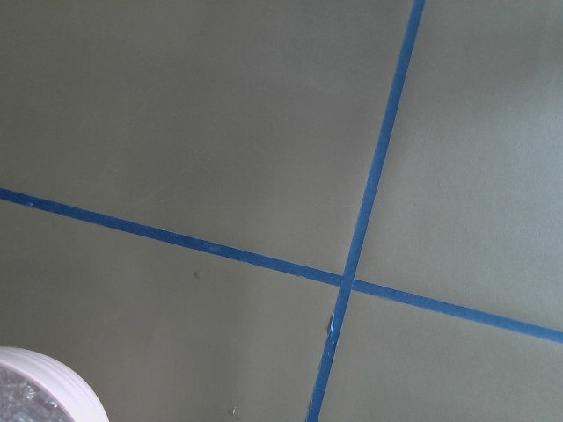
Along the viewing direction, how far away is pixel (266, 118)? [centimeters] Format: JSON
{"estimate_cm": 36.6}

Could you estimate how far pixel (403, 251) is from the camera? [centimeters] Format: JSON
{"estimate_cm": 36.4}

So how far away from us is pixel (58, 356) in this picture? [centimeters] Format: JSON
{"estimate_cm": 35.7}

